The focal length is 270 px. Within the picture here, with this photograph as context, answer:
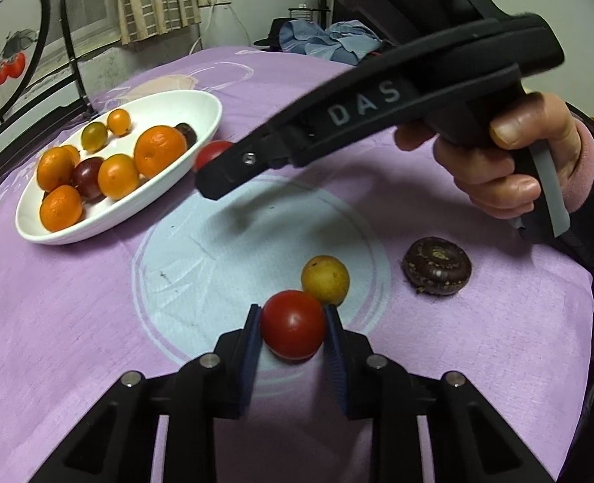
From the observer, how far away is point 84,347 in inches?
4.47

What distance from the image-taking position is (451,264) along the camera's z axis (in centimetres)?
13.2

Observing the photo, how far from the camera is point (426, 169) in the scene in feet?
0.722

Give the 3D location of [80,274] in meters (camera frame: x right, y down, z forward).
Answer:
(-0.160, 0.024, 0.146)

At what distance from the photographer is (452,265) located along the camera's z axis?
132 millimetres

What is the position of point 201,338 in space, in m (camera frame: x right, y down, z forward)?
(-0.051, 0.052, 0.127)

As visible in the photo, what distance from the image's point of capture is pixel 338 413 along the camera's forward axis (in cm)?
10.3

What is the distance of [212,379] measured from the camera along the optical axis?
71 mm

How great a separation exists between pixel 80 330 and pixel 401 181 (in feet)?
0.878

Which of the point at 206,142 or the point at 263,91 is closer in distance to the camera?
the point at 206,142

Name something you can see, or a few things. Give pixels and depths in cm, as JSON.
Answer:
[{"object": "plate", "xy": [202, 113], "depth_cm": 26.1}, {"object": "yellow fruit", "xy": [325, 280], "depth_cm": 12.6}, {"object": "red cherry tomato", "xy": [292, 324], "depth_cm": 10.8}, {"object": "dark chestnut", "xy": [437, 264], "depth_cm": 13.3}]

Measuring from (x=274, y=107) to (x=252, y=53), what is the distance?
341mm

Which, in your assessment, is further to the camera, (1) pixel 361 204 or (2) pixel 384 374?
(1) pixel 361 204

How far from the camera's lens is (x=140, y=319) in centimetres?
13.2

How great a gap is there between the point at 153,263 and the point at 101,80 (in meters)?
1.098

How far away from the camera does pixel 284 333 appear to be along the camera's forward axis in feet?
0.353

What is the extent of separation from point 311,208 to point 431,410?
15.2 cm

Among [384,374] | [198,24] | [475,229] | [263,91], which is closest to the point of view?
[384,374]
